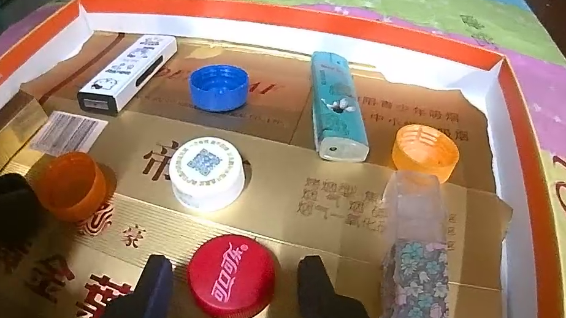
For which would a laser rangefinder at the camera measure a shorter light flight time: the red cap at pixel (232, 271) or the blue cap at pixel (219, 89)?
The red cap.
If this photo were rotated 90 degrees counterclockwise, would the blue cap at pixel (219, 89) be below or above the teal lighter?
Below.
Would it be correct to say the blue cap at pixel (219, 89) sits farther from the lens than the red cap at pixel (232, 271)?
Yes.
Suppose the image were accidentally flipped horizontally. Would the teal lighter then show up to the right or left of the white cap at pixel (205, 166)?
Left.
